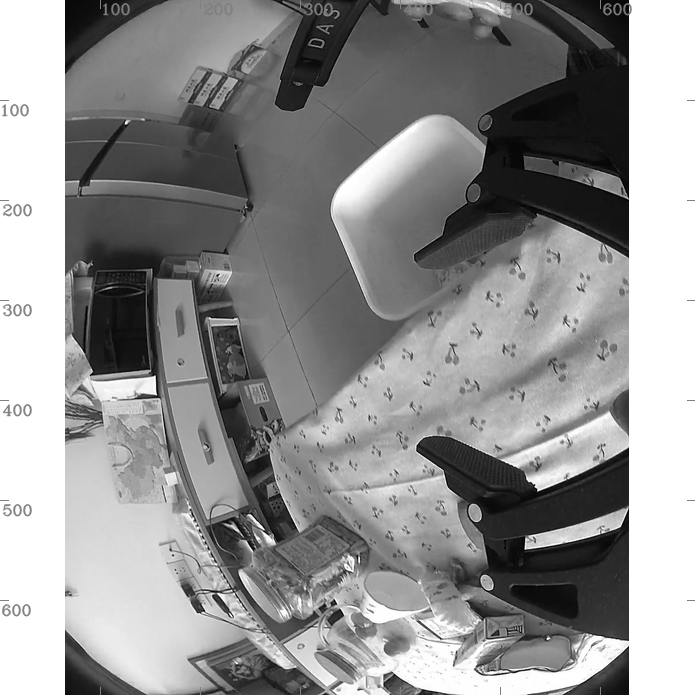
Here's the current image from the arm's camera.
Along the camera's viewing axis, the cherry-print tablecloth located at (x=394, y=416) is 25.1 centimetres out.
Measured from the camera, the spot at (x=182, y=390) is 80.5 centimetres away.
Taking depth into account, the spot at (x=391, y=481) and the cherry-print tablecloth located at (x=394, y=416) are 7.1 centimetres apart.
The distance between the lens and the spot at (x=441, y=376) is 21.7 centimetres.
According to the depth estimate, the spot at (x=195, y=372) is 87.4 centimetres from the camera.
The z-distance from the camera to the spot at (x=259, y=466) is 91.1 centimetres.
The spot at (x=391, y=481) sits 25.1 centimetres from the camera.
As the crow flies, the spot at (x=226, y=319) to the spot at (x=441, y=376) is 108.9 centimetres.
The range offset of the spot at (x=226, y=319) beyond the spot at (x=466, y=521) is 90.9 centimetres.
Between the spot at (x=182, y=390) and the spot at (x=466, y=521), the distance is 94.1 centimetres.
